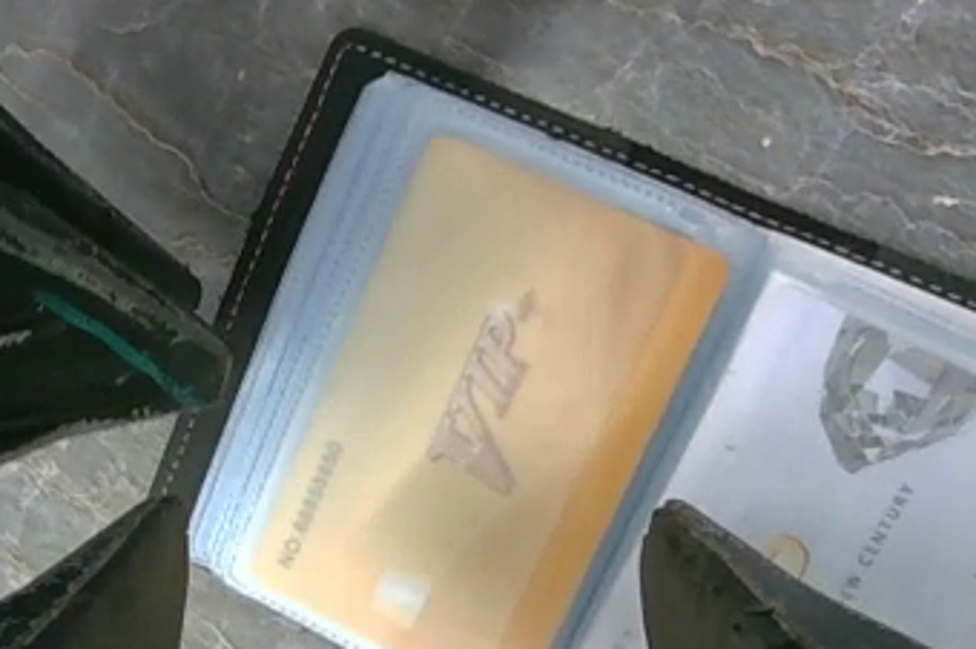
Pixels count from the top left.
Would the robot find the orange card near 489,423 too wide for its fingers, which open to 20 mm? (Y/N)
Y

Which way should someone move the pale card near 920,460 so it appears centred left-to-right in the photo, with the camera unchanged?
left

Which direction, right or left, would a robot push the orange card near 489,423 to get it to the pale card near 920,460?
right

